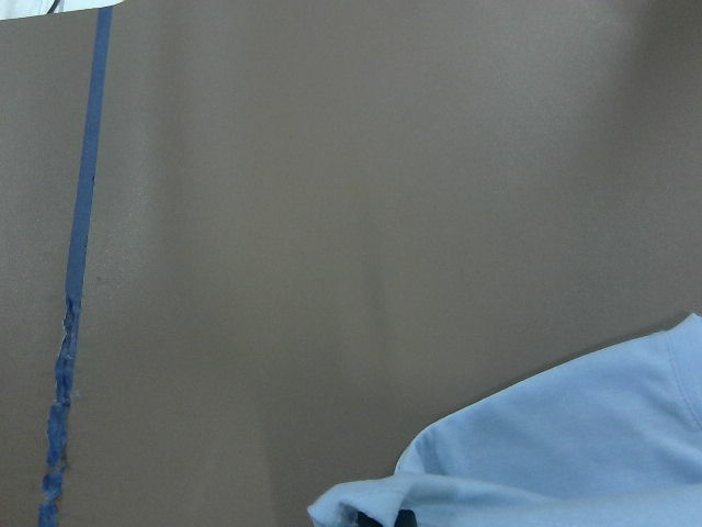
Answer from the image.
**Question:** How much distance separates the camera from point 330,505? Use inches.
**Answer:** It's 7.0 in away.

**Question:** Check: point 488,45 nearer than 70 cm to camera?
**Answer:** Yes.

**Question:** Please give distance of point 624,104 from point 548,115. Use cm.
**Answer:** ~4.2 cm

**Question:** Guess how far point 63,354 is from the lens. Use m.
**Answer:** It's roughly 0.264 m from the lens.

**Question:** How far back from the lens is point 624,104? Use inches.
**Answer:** Roughly 11.1 in from the viewpoint.

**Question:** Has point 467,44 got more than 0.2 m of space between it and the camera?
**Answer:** Yes.

